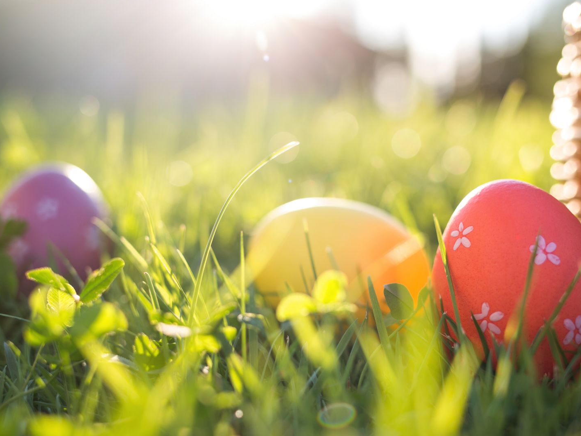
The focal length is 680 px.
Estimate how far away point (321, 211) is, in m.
0.223
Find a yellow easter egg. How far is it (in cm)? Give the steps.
Location: (334, 249)
Endpoints: (250, 246), (424, 253)
Size in pixels = √((424 − 250)² + (253 − 246)²) = 174 px
True size ≈ 5.6 cm
Depth = focal length × true size / size in pixels = 680 × 5.6 / 174 = 21.9 cm
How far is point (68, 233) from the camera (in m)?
0.235
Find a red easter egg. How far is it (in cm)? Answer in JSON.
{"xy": [504, 266], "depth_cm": 17.3}
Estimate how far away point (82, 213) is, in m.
0.239
